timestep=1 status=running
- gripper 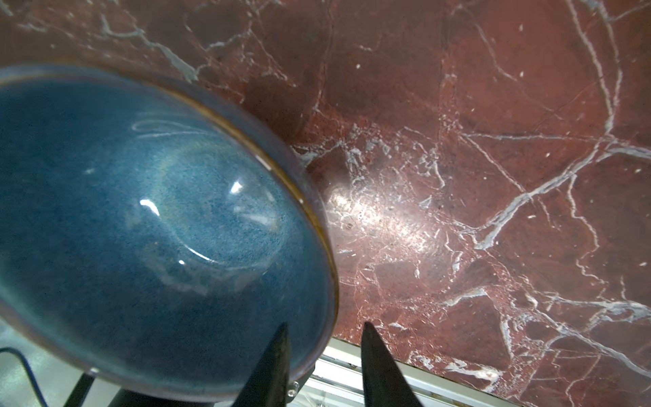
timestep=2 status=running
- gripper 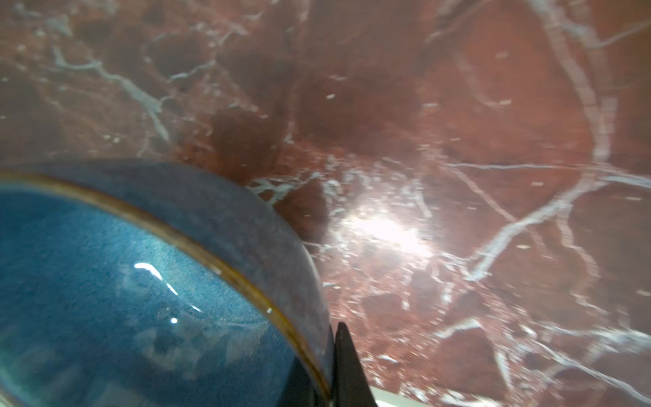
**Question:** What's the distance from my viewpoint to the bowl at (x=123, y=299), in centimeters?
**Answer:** The depth is 12.5 centimeters.

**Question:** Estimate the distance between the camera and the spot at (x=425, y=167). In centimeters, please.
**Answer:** Approximately 11.4 centimeters.

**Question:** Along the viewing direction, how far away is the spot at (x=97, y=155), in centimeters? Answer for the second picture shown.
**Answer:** 11.7 centimeters, roughly.

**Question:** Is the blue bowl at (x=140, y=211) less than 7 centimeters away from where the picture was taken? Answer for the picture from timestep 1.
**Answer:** No.

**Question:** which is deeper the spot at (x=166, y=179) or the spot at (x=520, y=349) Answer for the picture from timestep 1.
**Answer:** That would be the spot at (x=520, y=349).

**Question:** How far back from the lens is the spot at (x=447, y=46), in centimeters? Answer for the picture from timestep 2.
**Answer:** Estimated at 9.4 centimeters.

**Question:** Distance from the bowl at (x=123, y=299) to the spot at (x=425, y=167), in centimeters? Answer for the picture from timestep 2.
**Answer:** My estimate is 17.4 centimeters.

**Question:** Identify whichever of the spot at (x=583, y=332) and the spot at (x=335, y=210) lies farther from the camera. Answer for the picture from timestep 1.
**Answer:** The spot at (x=583, y=332) sits farther back.

